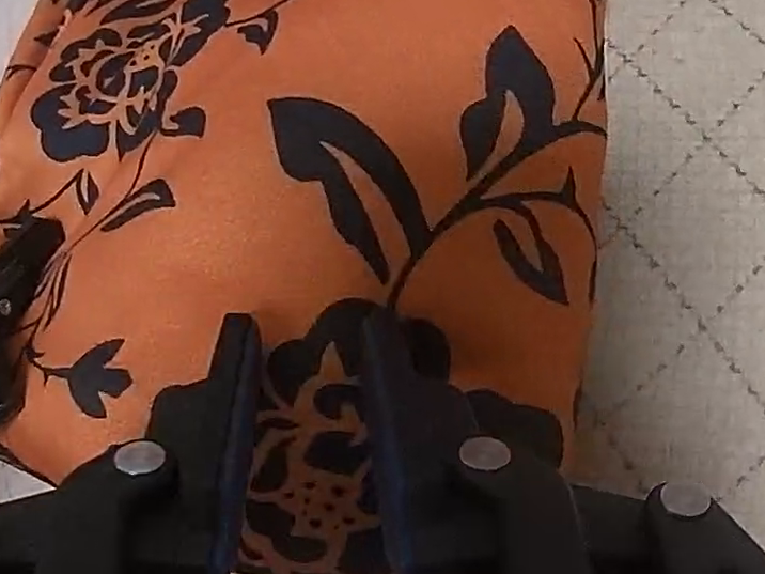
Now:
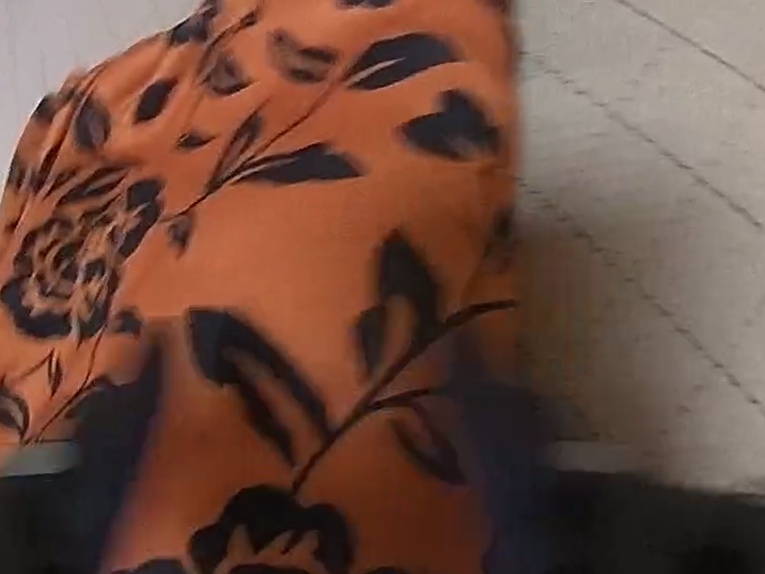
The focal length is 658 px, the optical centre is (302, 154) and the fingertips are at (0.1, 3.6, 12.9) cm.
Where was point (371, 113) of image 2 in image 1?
out of view
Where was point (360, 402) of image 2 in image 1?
[466, 198]
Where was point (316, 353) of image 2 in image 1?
[420, 143]
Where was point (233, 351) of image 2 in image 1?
[321, 143]
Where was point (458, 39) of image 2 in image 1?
out of view
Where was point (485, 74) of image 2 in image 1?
out of view
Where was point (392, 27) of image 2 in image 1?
out of view
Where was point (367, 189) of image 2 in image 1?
out of view
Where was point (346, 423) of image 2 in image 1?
[449, 221]
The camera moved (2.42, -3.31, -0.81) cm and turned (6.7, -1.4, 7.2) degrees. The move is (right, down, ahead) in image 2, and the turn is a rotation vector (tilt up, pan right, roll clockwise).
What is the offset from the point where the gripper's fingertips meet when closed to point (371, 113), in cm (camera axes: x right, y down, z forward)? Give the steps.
Match in image 1: out of view, so can't triangulate
Estimated depth ≈ 16.6 cm
Right of the camera = (x - centre x) · depth / focal length = (371 - 302) · 16.6 / 658 = 1.7 cm
Down from the camera = (y - centre y) · depth / focal length = (113 - 154) · 16.6 / 658 = -1.0 cm
From the fingertips = (right, down, depth) - fingertips = (1.7, -1.0, 16.6) - (0.1, 3.6, 12.9) = (1.6, -4.6, 3.7) cm
Is that point where the fingertips would close? no
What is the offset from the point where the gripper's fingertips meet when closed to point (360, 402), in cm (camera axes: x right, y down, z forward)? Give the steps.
Match in image 1: (466, 198)
Lens distortion: too large to triangulate
Estimated depth ≈ 13.2 cm
Right of the camera ≈ 1.2 cm
Down from the camera ≈ 5.2 cm
From the fingertips = (right, down, depth) - fingertips = (1.2, 5.2, 13.2) - (0.1, 3.6, 12.9) = (1.1, 1.6, 0.3) cm
Is that point where the fingertips would close? maybe
